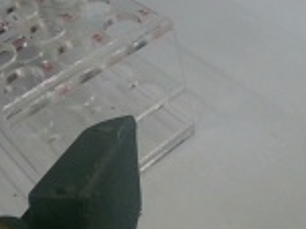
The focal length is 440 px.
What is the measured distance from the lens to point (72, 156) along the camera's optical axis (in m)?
0.086

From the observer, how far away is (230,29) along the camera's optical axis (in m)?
0.300

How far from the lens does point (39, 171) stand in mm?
242

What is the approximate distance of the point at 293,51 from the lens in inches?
10.69

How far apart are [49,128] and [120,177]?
13.8cm

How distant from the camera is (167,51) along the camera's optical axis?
296 mm

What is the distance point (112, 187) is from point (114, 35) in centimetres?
11.8

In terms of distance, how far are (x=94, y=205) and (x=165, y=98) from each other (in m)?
0.146

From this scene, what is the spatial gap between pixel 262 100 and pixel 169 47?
0.080m

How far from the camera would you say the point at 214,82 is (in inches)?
10.47

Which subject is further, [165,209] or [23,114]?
[165,209]

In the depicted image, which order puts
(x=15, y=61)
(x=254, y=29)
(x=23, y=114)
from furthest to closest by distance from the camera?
1. (x=254, y=29)
2. (x=15, y=61)
3. (x=23, y=114)

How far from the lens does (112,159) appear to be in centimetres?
8.6

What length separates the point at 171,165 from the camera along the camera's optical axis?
229 mm

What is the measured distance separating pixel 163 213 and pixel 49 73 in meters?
0.081

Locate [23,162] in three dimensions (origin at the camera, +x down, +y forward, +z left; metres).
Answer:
(0.027, 0.250, 0.068)

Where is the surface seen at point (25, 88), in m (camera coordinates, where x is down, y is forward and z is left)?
(-0.010, 0.181, 0.048)

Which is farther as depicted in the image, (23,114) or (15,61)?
(15,61)

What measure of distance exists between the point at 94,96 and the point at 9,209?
7.0 centimetres

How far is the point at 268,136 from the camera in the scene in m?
0.228

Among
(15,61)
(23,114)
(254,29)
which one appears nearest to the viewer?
(23,114)

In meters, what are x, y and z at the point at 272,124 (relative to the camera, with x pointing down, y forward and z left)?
(0.005, 0.234, -0.065)
